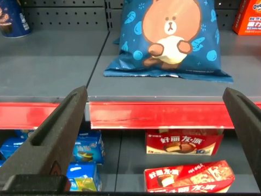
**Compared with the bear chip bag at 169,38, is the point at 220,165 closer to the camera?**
No

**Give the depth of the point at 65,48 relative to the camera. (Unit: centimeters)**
Roughly 40.8 centimeters

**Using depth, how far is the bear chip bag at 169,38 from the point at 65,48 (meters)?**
Roughly 0.251 meters

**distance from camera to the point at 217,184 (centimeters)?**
Roughly 45.7 centimeters

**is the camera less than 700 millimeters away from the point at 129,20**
Yes

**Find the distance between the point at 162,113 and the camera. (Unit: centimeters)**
Roughly 25.8 centimeters

